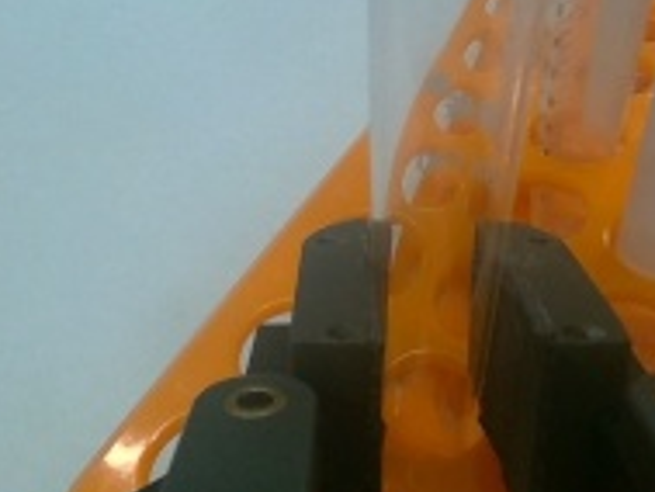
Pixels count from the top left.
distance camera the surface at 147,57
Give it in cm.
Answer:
27.7
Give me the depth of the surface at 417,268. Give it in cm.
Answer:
7.8
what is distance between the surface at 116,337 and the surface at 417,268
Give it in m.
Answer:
0.125
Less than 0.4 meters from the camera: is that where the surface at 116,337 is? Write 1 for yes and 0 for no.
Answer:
1
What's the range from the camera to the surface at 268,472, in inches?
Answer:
2.5
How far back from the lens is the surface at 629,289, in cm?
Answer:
11.6
